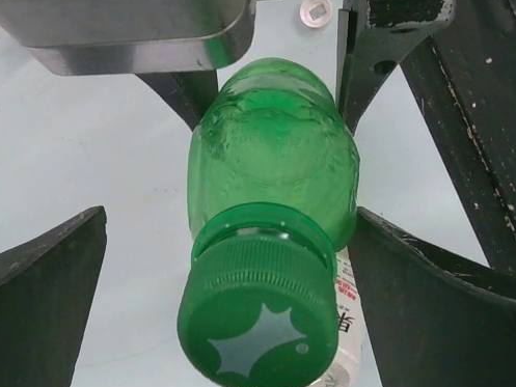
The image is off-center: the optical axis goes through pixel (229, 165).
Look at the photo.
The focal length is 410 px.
How would the fingertips need to move, in m along the camera axes x right, y up, z backward, to reach the green bottle? Give x, y, z.
(0.014, 0.016, 0.040)
